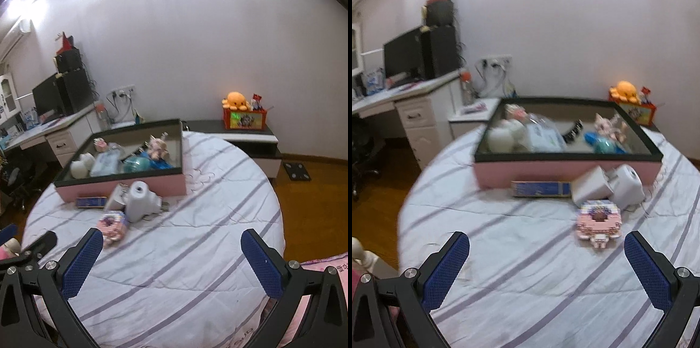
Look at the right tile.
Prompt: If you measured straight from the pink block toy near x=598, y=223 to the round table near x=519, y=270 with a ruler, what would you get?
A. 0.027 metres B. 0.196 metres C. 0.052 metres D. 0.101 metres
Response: D. 0.101 metres

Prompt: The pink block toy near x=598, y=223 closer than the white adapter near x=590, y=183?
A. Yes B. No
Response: A. Yes

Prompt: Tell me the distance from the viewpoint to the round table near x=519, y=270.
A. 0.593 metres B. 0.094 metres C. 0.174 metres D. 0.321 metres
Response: C. 0.174 metres

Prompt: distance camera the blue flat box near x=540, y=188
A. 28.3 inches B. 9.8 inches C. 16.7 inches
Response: B. 9.8 inches

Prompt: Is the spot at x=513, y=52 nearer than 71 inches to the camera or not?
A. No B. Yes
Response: B. Yes

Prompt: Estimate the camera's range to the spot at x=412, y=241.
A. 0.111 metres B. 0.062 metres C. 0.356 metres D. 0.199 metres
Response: D. 0.199 metres

